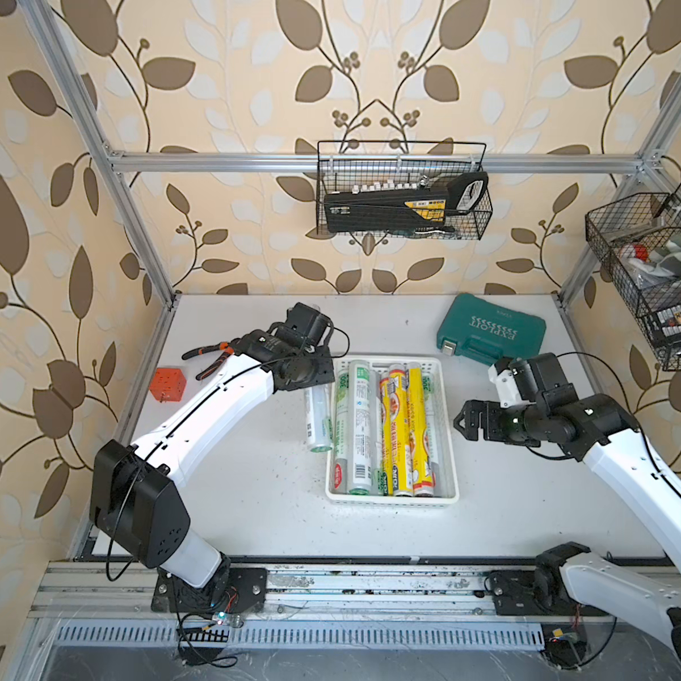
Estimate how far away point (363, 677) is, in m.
0.68
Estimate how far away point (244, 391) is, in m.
0.52
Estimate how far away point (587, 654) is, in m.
0.70
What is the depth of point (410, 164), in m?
0.92
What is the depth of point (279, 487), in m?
0.89
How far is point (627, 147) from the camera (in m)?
0.92
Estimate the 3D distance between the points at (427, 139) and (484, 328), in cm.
48.3
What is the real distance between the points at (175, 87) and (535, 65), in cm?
70.3
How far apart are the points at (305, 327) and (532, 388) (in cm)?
34.4
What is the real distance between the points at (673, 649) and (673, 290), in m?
0.54
